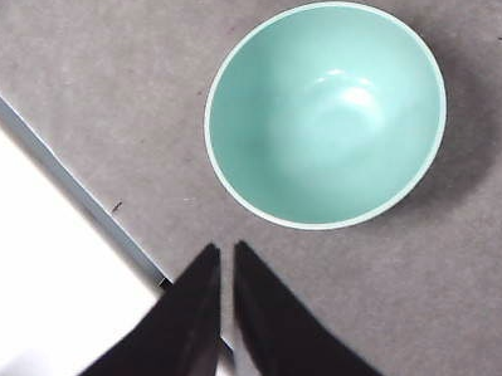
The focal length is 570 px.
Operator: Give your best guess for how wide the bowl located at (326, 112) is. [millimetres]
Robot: 123
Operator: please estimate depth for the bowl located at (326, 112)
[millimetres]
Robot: 334
